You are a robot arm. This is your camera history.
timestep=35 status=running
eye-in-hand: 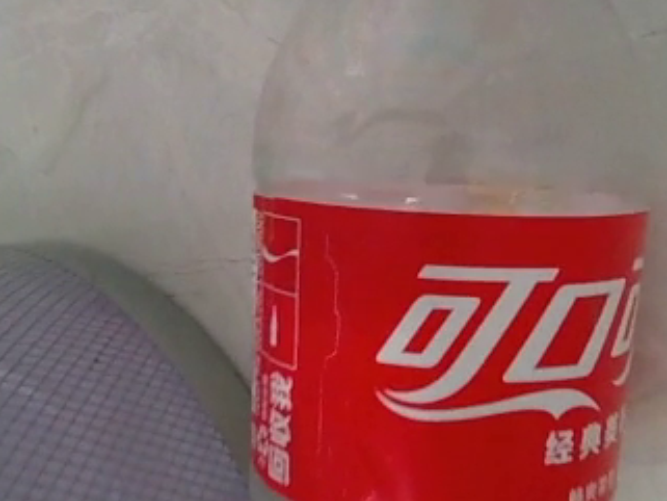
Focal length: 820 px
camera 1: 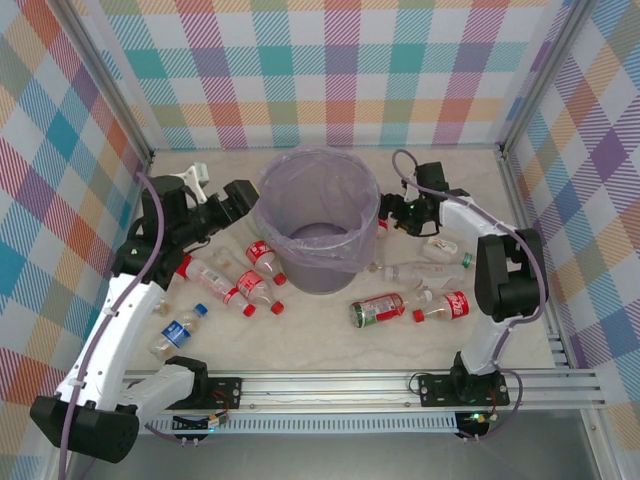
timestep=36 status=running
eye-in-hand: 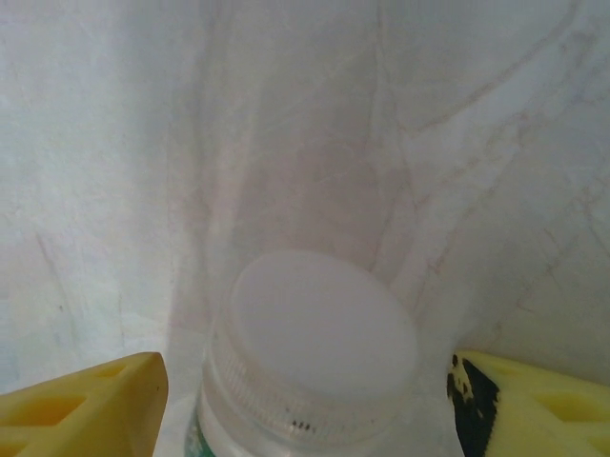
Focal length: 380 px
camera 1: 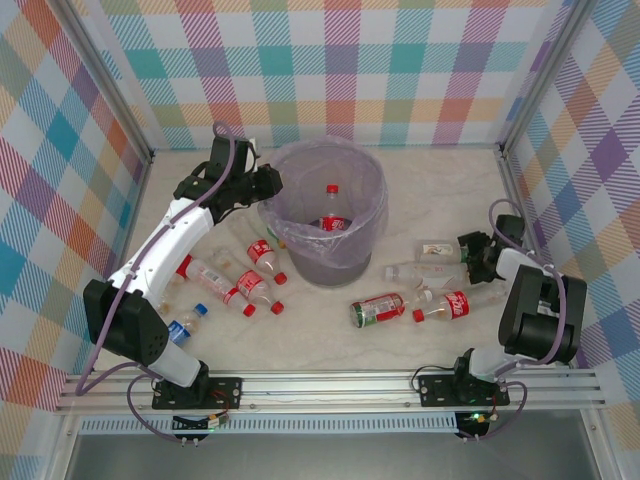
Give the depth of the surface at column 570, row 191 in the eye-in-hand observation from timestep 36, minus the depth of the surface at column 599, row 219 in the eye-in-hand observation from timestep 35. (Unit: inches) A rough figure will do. -2
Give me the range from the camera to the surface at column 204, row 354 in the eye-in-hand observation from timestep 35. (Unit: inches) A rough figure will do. 8
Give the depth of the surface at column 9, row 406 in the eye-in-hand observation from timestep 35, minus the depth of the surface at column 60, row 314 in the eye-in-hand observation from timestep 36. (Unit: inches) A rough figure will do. -2
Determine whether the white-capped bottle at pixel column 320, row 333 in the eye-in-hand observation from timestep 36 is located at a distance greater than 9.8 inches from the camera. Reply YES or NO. NO
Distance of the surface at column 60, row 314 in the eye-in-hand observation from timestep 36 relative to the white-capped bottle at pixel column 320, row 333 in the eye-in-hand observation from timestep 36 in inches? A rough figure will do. 7
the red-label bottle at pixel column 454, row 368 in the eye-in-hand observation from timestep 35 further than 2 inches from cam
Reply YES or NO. YES
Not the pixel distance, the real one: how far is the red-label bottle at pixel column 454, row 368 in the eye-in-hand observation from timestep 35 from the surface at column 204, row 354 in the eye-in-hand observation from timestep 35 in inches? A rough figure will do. 4
